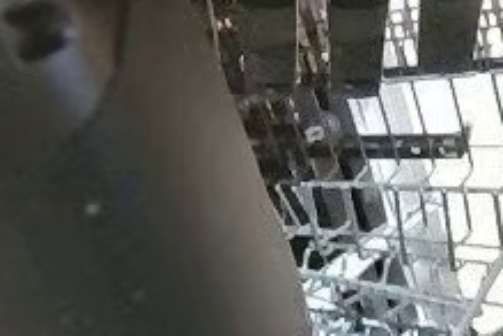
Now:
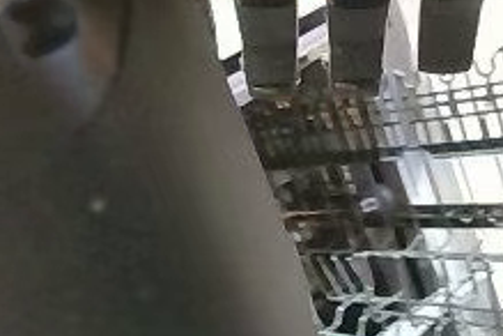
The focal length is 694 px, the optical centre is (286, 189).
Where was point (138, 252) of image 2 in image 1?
on the gripper
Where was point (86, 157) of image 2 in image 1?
on the gripper
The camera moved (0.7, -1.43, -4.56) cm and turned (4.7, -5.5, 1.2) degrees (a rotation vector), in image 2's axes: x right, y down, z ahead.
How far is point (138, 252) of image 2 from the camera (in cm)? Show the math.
Same point in image 1: it moves with the camera, so can't triangulate
Depth by eye ≈ 5.8 cm
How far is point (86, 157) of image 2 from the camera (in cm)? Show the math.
Same point in image 1: it moves with the camera, so can't triangulate
Depth by eye ≈ 5.2 cm
